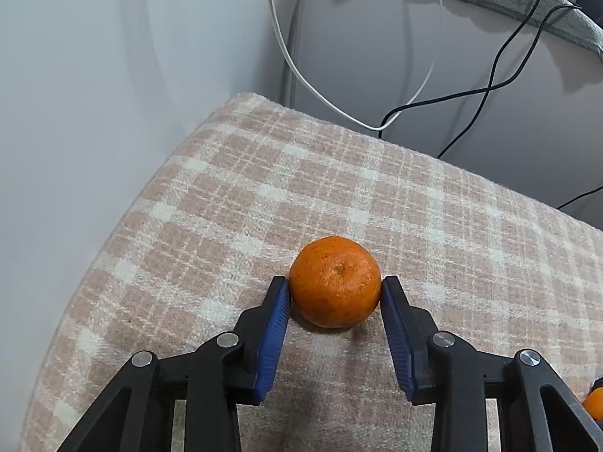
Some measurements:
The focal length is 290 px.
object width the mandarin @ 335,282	3.7 centimeters
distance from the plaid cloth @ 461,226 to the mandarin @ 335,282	11.4 centimeters
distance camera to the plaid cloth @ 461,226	18.2 centimeters
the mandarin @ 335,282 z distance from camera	10.7 centimeters
